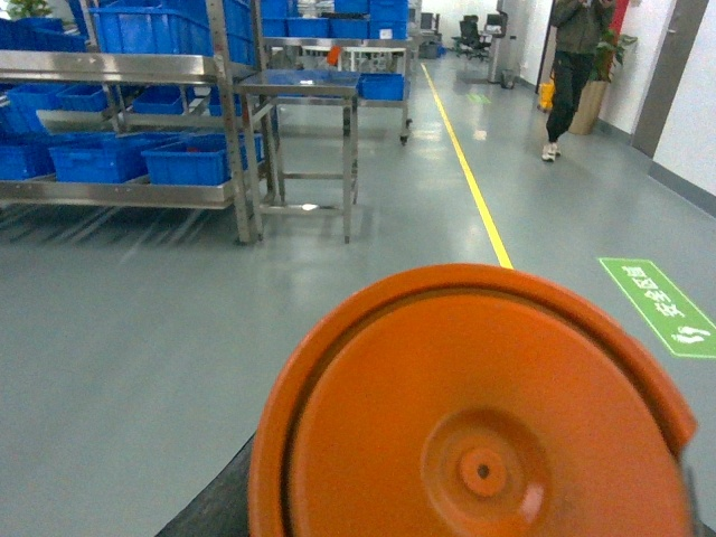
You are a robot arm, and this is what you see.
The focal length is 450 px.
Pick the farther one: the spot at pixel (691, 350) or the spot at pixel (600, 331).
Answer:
the spot at pixel (691, 350)
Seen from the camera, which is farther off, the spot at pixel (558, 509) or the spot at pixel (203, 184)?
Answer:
the spot at pixel (203, 184)
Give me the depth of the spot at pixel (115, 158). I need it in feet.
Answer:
6.8 feet
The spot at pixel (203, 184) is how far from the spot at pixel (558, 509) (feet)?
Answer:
7.2 feet
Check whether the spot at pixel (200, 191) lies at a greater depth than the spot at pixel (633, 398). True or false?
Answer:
true
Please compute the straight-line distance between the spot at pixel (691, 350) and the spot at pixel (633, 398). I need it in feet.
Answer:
6.7 feet
